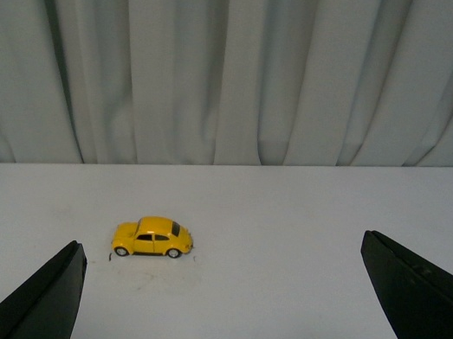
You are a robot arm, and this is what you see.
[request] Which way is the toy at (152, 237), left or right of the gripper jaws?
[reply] Going by the photo, left.
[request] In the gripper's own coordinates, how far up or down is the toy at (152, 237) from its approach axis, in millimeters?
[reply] Move 215 mm down.
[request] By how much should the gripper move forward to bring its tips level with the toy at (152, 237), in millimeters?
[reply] Roughly 245 mm ahead of the tips.
